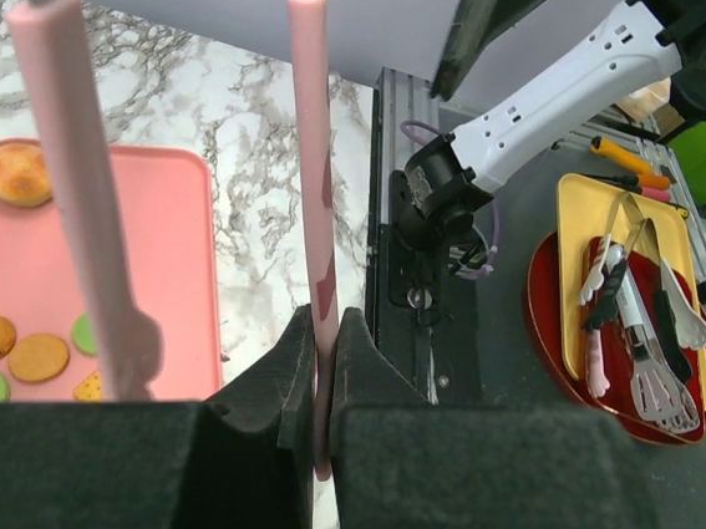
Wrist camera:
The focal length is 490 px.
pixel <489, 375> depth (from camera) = 55.2 cm
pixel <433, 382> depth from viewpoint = 52.6 cm
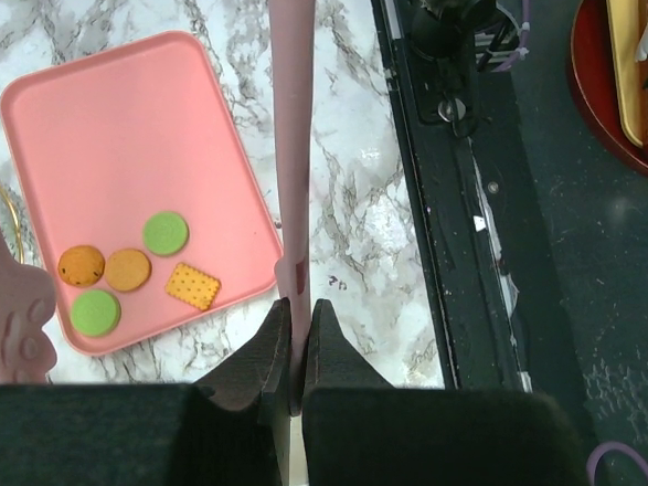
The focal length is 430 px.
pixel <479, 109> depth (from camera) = 47.8 cm
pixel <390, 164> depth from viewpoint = 46.8 cm
